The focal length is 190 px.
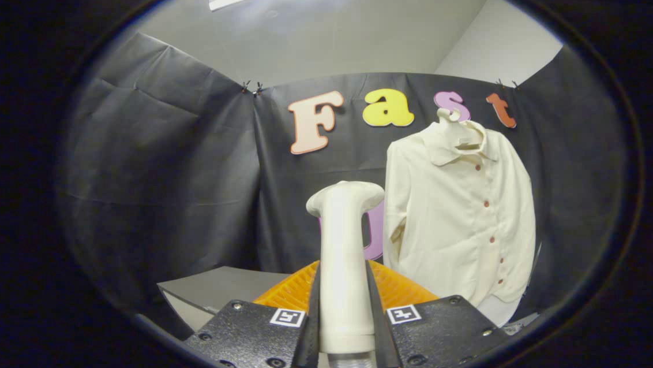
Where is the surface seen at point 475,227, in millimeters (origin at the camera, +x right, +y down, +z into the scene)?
(315, 111, 301)

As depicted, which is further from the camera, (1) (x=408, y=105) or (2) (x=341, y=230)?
(1) (x=408, y=105)

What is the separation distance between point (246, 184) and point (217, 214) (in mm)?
183

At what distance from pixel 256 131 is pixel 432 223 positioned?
0.854m

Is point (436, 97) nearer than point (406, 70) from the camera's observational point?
Yes

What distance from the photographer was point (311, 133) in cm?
80.7

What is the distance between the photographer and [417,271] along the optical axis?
0.303 metres

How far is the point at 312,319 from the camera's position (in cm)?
6.7

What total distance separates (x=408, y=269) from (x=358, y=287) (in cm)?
28.1

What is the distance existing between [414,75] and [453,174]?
0.859 m

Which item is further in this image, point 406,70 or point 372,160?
point 406,70

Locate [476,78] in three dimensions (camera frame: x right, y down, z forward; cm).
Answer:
(147.2, -123.2, 114.2)

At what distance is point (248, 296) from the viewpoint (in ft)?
1.049

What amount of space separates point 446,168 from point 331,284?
0.379 meters

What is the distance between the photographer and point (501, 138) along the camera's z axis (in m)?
0.363

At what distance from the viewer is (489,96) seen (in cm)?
68.7

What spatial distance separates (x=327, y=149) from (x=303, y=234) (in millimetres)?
418

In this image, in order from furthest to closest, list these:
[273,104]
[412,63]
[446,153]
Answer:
[412,63] → [273,104] → [446,153]

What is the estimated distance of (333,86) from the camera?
87.7cm

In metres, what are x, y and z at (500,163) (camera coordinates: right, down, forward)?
(0.451, -0.062, 0.333)

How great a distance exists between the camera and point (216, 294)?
29.7cm

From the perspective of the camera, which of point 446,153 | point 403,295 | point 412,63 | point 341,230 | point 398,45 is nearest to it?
point 403,295

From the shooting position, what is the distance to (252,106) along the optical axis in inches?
34.78
